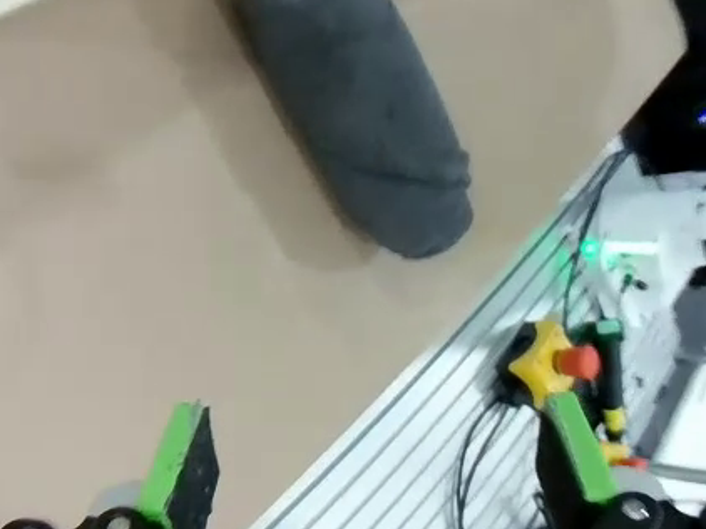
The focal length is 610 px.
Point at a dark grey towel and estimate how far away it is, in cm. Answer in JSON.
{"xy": [332, 44], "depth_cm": 31.7}
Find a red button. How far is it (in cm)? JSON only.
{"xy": [578, 362], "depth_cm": 65.4}
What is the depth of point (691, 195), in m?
0.77
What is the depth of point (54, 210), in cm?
27.9
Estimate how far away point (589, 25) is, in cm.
61.5
